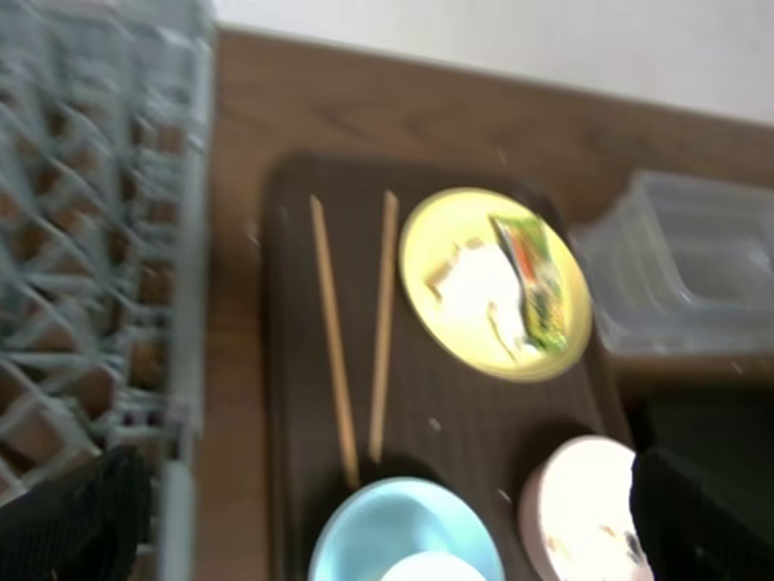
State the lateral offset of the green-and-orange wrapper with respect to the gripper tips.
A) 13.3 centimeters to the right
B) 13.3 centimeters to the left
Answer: A
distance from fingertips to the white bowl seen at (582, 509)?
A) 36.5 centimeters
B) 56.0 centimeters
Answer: A
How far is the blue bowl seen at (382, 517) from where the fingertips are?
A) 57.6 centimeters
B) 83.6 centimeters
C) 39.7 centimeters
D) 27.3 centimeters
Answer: D
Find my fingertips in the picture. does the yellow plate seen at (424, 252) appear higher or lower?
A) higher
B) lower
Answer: A
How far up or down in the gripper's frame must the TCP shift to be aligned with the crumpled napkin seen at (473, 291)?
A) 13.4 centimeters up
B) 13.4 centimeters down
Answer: B
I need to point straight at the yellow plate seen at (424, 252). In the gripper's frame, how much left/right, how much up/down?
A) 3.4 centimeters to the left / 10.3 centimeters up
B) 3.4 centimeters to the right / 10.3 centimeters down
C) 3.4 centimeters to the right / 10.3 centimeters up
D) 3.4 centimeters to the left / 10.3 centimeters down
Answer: B
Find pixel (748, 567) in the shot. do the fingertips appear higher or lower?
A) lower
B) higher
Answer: B
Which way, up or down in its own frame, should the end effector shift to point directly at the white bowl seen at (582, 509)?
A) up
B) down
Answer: B
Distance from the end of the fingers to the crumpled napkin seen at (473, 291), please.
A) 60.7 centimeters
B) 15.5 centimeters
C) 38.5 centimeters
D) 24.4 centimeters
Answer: C
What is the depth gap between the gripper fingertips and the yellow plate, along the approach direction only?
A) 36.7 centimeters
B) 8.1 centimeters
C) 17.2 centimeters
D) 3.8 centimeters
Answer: A
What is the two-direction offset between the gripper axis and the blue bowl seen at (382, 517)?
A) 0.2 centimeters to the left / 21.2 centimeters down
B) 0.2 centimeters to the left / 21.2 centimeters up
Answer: A
